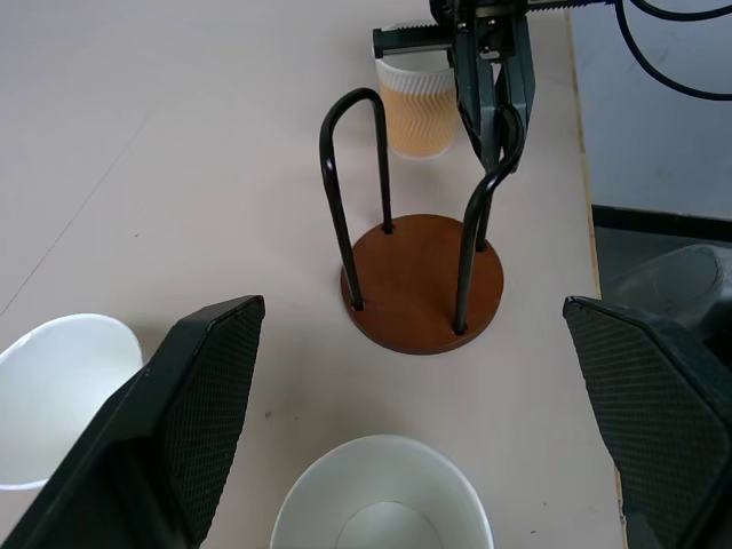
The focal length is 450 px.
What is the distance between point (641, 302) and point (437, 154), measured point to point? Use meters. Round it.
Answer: 0.25 metres
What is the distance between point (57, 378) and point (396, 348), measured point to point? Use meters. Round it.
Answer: 0.18 metres
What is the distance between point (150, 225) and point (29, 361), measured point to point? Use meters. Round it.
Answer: 0.17 metres
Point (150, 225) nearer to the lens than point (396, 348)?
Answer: Nope
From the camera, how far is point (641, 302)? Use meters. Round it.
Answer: 0.43 metres
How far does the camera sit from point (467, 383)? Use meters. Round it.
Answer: 0.27 metres
